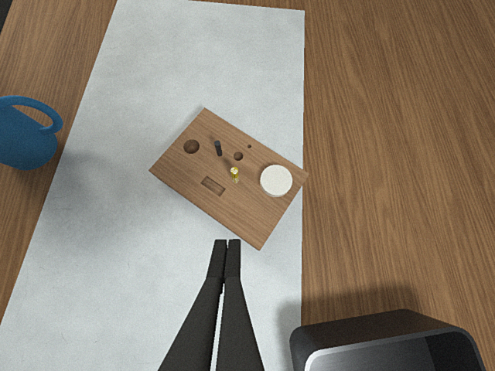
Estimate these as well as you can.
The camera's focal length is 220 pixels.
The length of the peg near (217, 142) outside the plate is 2.9 centimeters.
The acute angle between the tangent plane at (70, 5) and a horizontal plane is 0°.
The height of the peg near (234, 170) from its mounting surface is 3.2 centimeters.
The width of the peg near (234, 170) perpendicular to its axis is 0.8 centimeters.
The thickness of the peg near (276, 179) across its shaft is 3.7 centimeters.
